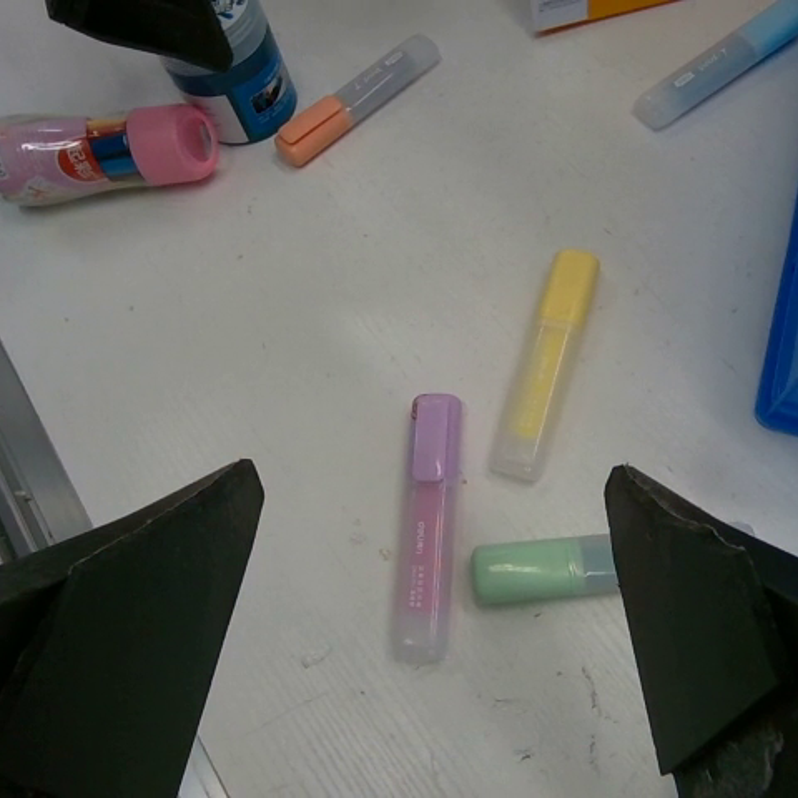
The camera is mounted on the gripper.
Operator: Viewed from the camera, which direction does the green highlighter seen at (567, 566) move if it trades places with the pink highlighter seen at (428, 547): left or right?
Robot: left
Operator: Turn the image a quarter turn counterclockwise. Which of the pink highlighter seen at (428, 547) or the yellow highlighter seen at (549, 358) would then be further right?
Robot: the pink highlighter
Operator: If the pink highlighter seen at (428, 547) and the yellow highlighter seen at (549, 358) were both pushed leftward across the camera's view, which of the pink highlighter seen at (428, 547) or the yellow highlighter seen at (549, 358) would be in the lead?
Robot: the pink highlighter
Operator: Which way, right or left, should a helper shove the green highlighter seen at (567, 566), as seen by the camera, so the gap between it and the gripper shrinks?
Robot: left
Operator: If you slide a card upward over the picture from the bottom, which of the yellow highlighter seen at (549, 358) or the pink highlighter seen at (428, 547) disappears later?
Robot: the yellow highlighter
